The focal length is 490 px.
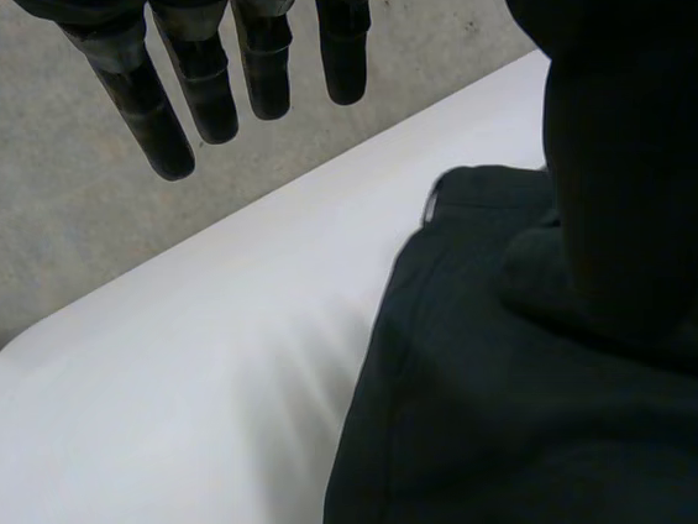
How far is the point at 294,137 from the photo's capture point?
2.218ft

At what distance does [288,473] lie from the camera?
24.1 cm

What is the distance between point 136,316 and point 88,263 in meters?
0.190

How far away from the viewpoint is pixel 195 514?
0.242m

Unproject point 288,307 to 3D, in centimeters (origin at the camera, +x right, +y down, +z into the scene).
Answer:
(-4.8, 3.6, 38.5)

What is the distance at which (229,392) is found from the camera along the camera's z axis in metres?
0.320

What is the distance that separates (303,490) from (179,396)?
5.89 inches

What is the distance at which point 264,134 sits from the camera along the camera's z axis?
661 mm

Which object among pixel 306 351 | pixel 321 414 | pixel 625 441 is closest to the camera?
pixel 625 441

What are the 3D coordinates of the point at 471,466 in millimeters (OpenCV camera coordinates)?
(36, 60, 140)

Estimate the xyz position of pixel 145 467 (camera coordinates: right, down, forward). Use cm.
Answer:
(-12.3, 12.4, 29.0)

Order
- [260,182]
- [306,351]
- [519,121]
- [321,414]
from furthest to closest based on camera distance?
[260,182]
[519,121]
[306,351]
[321,414]

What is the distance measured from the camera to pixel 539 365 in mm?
159

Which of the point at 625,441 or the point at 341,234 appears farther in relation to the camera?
the point at 341,234

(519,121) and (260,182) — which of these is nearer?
(519,121)

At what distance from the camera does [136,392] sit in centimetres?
37.2

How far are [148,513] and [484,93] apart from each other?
2.018 feet

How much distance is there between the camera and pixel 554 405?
0.142m

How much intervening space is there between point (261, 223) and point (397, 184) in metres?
0.180

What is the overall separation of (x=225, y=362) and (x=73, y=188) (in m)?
0.391

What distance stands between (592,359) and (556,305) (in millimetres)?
21

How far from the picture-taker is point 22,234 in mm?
602

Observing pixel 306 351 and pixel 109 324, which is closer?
pixel 306 351
